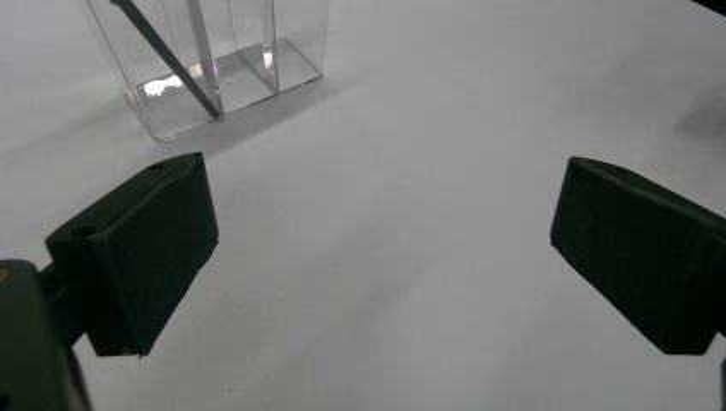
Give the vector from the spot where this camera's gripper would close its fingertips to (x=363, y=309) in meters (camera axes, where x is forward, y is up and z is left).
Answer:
(0.077, -0.056, 0.004)

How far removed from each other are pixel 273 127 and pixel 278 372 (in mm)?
151

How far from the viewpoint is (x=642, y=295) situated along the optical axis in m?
0.071

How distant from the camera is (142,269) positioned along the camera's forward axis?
2.61 inches

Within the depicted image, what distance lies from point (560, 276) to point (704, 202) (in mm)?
143

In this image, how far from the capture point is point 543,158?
0.864ft

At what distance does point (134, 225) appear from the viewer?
0.065 meters

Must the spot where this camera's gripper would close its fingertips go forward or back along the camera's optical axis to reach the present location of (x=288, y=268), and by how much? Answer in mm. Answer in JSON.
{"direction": "forward", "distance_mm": 84}

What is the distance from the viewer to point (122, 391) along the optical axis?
0.151 m

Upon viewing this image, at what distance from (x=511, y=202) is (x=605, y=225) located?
0.540ft

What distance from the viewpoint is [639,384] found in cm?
18.2

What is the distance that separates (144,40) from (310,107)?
110 millimetres

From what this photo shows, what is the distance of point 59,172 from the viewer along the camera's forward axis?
0.671 ft

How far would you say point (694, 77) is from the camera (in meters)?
0.351

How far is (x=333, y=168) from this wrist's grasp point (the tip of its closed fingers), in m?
0.128

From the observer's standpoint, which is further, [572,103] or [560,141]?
[572,103]

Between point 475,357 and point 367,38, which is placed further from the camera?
point 367,38

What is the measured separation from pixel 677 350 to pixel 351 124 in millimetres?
216

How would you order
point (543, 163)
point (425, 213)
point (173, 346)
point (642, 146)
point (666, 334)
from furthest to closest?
point (642, 146) → point (543, 163) → point (425, 213) → point (173, 346) → point (666, 334)

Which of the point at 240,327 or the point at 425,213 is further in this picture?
the point at 425,213

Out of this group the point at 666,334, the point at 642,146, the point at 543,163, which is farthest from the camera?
the point at 642,146

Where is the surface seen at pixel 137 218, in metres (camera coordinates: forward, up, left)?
(0.065, -0.002, 0.040)

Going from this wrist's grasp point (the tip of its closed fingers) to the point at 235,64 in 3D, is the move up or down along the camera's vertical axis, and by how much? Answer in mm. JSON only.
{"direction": "up", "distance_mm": 79}

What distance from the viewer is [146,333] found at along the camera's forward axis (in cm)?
6.7

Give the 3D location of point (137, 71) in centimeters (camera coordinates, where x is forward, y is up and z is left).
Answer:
(18.3, 6.7, 11.2)

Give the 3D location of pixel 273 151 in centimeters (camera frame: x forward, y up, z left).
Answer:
(23.4, 3.4, 5.7)

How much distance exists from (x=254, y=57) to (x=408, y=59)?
0.450ft
